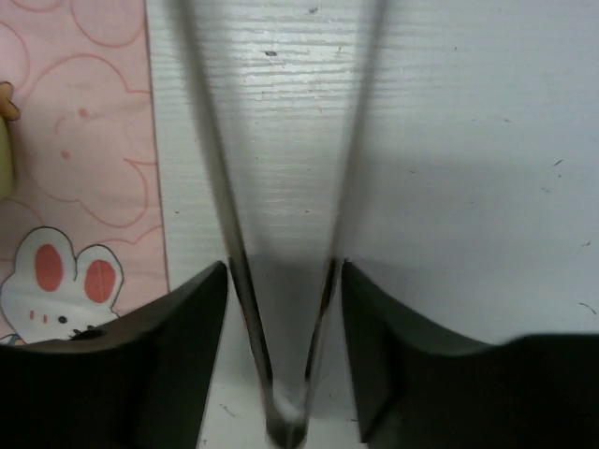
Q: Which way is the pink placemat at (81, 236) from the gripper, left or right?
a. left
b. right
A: a
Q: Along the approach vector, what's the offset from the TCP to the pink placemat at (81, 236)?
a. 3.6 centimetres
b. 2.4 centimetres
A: b
